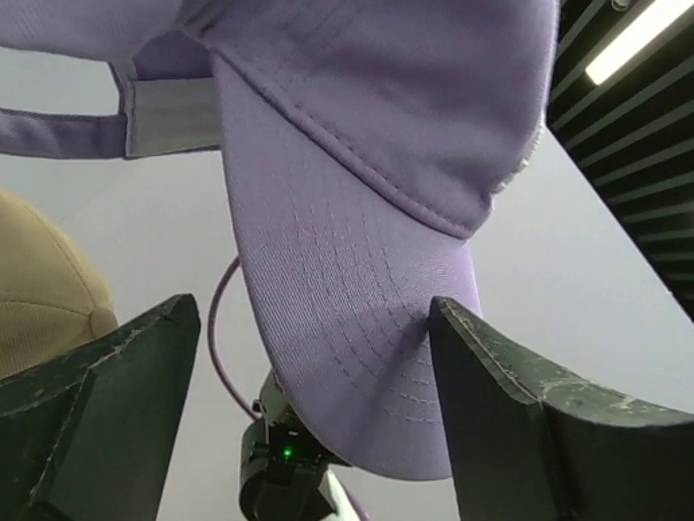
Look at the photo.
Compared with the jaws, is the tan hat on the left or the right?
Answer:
Left.
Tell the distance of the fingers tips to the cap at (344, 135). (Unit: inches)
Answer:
Close to 1.9 inches.
